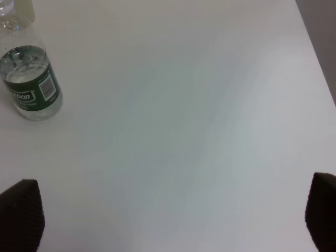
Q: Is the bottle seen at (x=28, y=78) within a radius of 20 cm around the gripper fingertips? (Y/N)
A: N.
